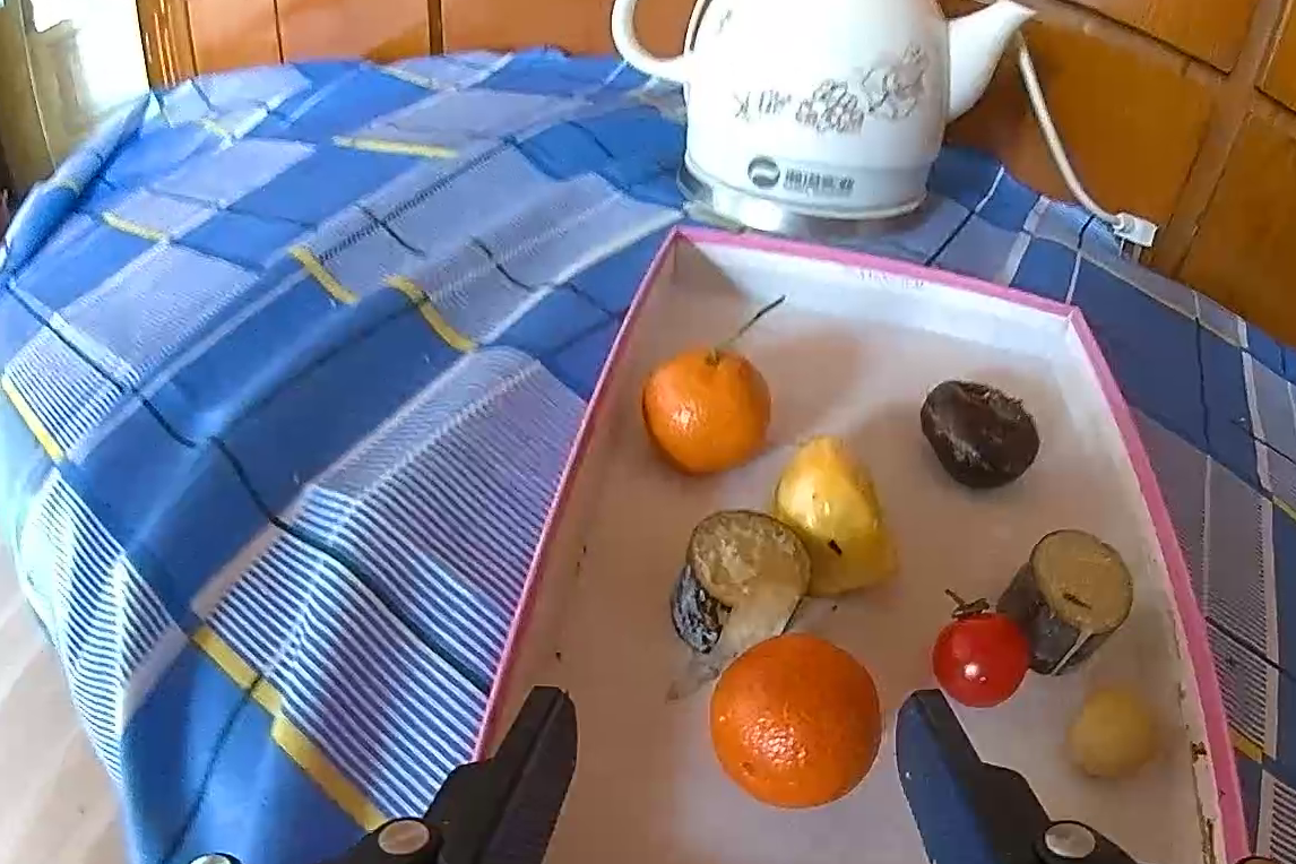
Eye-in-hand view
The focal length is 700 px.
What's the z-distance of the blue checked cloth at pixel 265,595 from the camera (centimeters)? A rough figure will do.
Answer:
18 centimeters
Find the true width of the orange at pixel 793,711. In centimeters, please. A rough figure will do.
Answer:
4 centimeters
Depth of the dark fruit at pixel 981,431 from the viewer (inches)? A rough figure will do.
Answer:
9 inches
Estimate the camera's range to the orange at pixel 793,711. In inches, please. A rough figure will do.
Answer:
5 inches
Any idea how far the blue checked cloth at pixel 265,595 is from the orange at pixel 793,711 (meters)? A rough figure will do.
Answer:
0.16 meters
